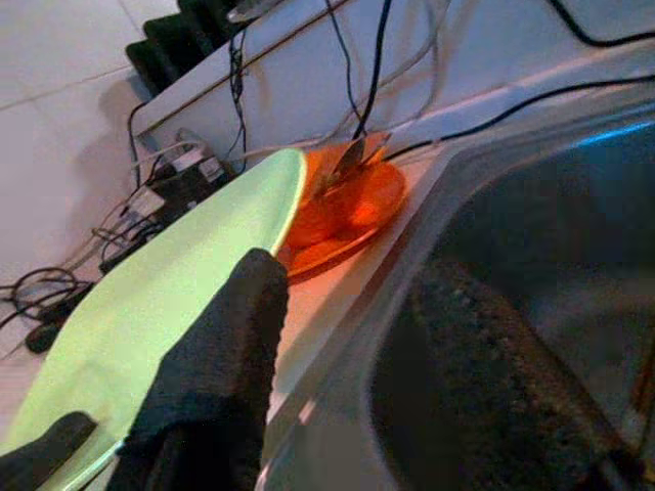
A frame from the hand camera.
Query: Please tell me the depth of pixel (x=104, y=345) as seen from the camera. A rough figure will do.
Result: It's roughly 27 centimetres from the lens.
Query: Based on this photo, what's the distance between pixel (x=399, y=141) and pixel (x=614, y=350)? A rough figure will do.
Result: It comes to 33 centimetres.
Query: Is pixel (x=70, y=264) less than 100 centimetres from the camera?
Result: Yes
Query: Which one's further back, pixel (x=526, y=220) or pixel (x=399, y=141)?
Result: Pixel (x=399, y=141), by depth.
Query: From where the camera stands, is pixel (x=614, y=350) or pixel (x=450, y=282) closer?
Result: Should be pixel (x=450, y=282).
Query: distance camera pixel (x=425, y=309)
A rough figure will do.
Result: Roughly 9 centimetres.
